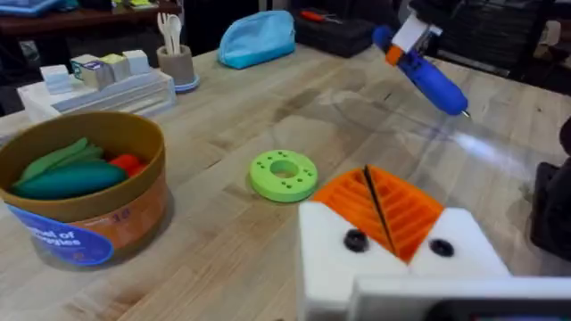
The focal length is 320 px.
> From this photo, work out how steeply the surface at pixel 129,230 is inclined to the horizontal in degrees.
Approximately 84°.
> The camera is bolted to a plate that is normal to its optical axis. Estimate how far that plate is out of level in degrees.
Approximately 53°.
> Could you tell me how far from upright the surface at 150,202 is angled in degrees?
Approximately 5°.
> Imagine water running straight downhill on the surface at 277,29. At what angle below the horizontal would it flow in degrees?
Approximately 66°.
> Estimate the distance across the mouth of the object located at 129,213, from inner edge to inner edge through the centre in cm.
Approximately 13.2 centimeters.
